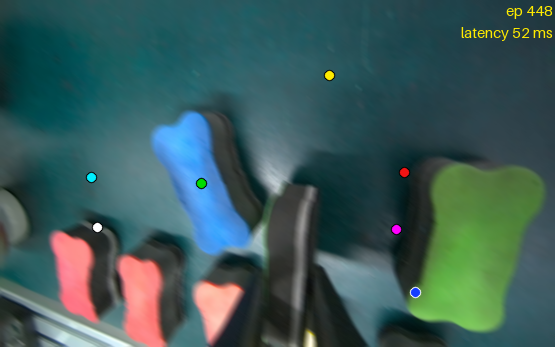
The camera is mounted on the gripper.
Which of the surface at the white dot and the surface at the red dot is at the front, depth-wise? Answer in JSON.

{"result": "surface at the red dot"}

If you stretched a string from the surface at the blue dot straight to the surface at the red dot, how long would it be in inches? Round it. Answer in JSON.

{"result_in": 2}

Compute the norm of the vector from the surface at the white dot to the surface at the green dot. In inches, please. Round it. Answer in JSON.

{"result_in": 5}

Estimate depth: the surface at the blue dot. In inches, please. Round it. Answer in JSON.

{"result_in": 4}

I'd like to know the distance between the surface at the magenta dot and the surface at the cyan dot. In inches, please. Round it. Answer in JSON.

{"result_in": 9}

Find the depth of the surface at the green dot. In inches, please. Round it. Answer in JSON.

{"result_in": 4}

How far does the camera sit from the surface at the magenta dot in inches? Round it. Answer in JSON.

{"result_in": 4}

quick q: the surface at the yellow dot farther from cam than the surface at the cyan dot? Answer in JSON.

{"result": false}

